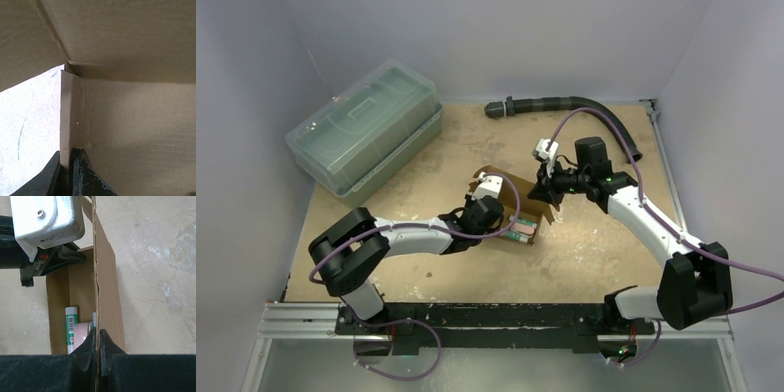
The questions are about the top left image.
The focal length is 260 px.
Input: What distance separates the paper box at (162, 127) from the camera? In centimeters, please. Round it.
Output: 17
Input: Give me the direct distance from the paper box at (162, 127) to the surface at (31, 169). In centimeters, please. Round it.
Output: 10
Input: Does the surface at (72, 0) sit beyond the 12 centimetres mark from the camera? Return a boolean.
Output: False
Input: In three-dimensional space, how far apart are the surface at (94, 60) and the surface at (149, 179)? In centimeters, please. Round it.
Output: 10
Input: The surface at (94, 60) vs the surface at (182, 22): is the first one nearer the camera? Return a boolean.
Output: False
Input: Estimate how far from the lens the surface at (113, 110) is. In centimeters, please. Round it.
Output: 17
